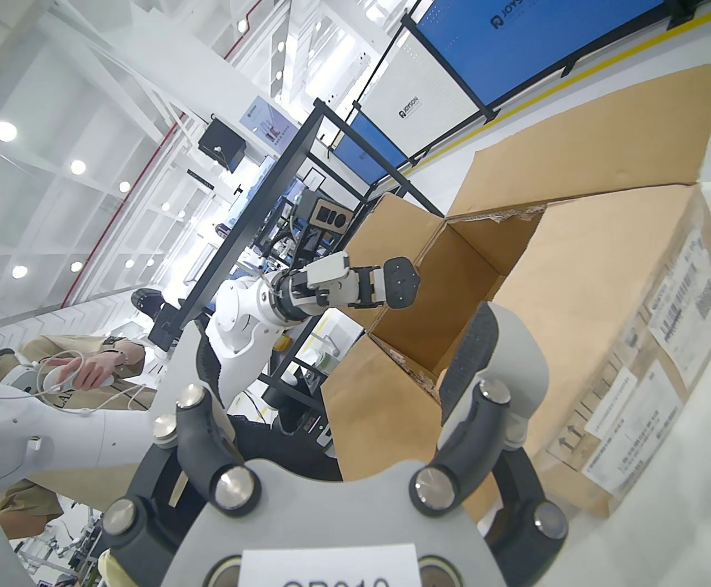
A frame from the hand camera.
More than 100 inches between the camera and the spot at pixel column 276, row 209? No.
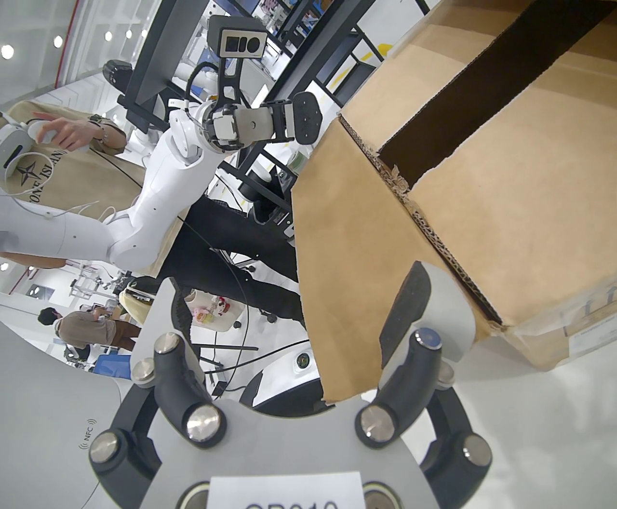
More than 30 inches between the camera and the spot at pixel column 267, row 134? No.
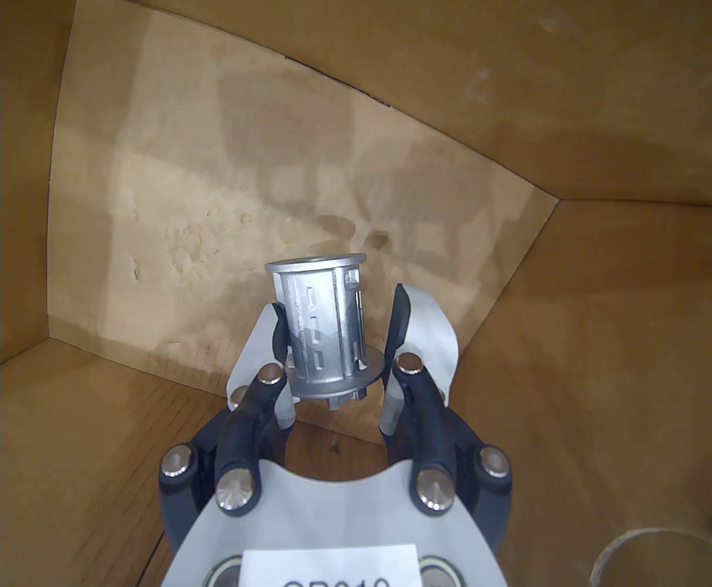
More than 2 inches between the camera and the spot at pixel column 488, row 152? Yes.
